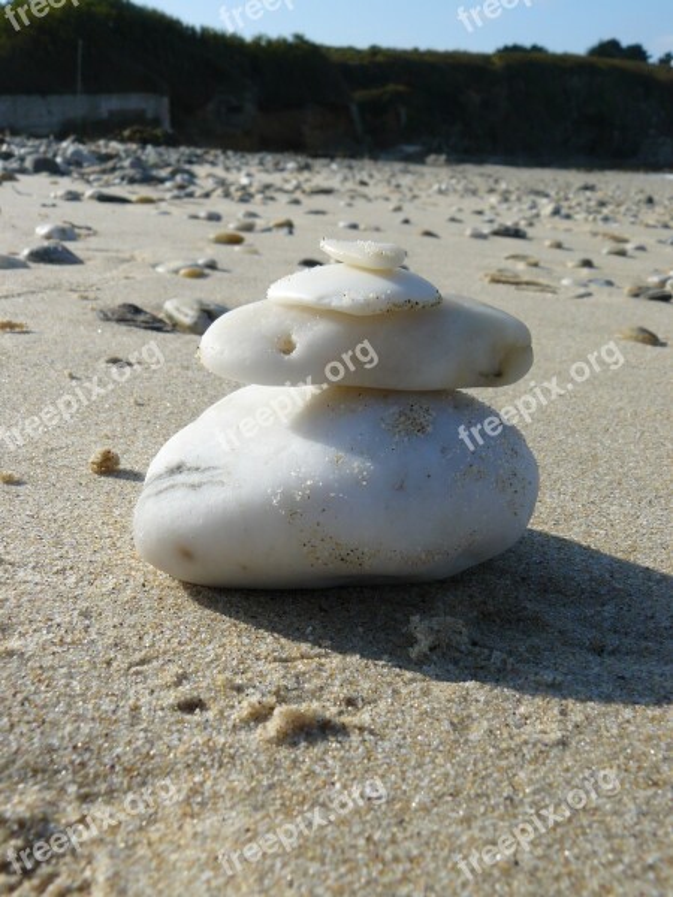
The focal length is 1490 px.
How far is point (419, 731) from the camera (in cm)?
35.1
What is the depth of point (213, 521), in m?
0.390
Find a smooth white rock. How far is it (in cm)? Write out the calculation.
Position in the image: (332, 491)
Opposite edges: (138, 506), (536, 479)
Size in the image = sqrt((536 - 138)^2 + (506 - 479)^2) = 399 px
Real size ≈ 10.5 cm
Depth = focal length * real size / size in the image = 1490 * 10.5 / 399 = 39.2 cm
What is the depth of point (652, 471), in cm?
51.0
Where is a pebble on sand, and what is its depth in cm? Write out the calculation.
Position in the image: (133, 317)
Opposite edges: (97, 310), (172, 328)
Size in the image = sqrt((172 - 97)^2 + (328 - 310)^2) = 77 px
Real size ≈ 3.4 cm
Depth = focal length * real size / size in the image = 1490 * 3.4 / 77 = 65.8 cm
